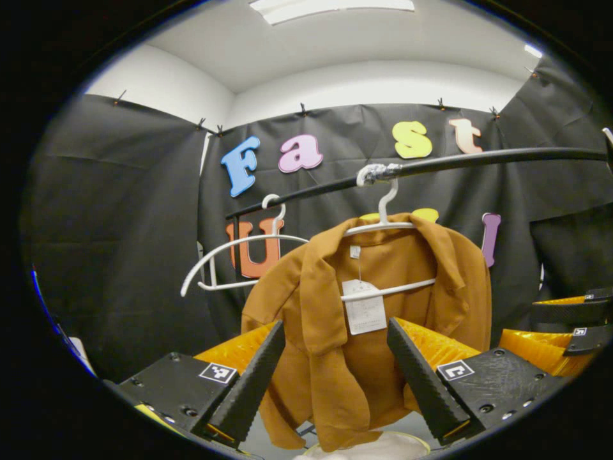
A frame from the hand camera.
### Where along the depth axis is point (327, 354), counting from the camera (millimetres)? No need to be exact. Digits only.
196

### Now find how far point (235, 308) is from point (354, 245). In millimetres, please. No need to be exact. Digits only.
858

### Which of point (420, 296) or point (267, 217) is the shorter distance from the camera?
point (420, 296)

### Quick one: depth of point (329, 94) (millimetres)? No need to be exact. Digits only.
1237

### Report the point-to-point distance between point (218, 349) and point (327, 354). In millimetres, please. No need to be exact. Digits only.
153

